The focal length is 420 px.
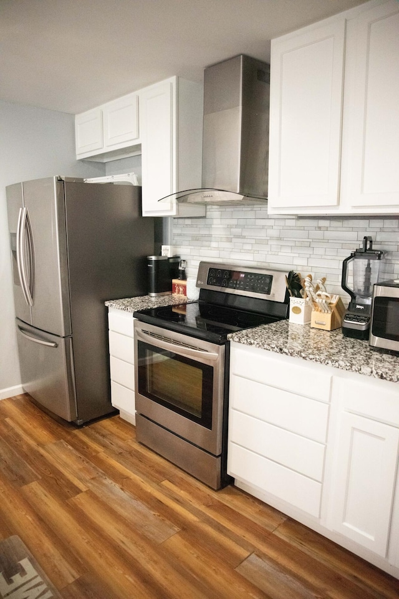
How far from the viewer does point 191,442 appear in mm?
2350

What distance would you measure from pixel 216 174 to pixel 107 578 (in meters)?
2.11

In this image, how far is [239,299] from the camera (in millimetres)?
2691

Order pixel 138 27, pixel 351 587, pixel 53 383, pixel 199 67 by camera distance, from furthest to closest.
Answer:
1. pixel 53 383
2. pixel 199 67
3. pixel 138 27
4. pixel 351 587

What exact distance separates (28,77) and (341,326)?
8.13ft

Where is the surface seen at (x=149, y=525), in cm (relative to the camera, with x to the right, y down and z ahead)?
(-25, 110, 204)

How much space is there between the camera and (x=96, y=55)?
2334 mm

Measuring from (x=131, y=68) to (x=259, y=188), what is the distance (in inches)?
42.1

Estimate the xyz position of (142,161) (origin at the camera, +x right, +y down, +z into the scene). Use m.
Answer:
(-0.40, -0.97, 2.96)

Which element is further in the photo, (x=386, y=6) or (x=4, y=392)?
(x=4, y=392)

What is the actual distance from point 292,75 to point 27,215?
1.96 meters

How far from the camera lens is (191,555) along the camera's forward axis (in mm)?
1864

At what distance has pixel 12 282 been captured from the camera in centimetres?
340

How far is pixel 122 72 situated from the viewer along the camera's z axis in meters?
2.58

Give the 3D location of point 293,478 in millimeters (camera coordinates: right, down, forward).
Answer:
(439, 838, 1952)

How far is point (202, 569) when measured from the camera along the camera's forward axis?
70.4 inches

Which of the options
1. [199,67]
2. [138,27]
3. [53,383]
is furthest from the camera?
[53,383]

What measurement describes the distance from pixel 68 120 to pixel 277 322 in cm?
255

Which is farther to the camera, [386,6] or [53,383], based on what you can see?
[53,383]

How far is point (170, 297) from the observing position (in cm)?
314

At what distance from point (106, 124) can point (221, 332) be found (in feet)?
6.74

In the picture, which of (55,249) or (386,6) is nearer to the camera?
(386,6)

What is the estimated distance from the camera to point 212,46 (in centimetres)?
221
